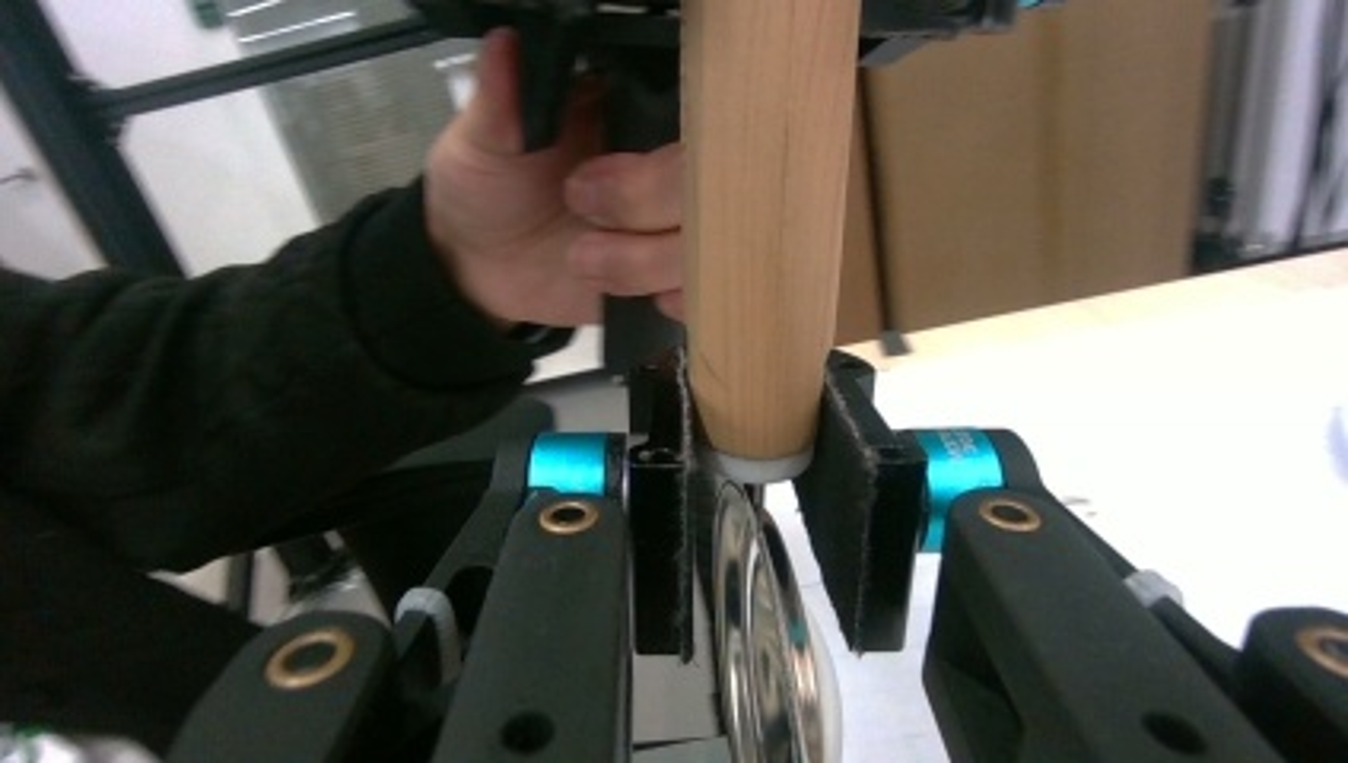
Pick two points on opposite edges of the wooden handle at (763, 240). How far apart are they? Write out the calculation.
Real size: about 2.0 cm
Edges: (685, 240), (840, 240)
Apparent size = 840 - 685 = 155 px
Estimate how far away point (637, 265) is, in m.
0.208
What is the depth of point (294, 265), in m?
0.277
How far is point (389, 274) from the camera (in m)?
0.259
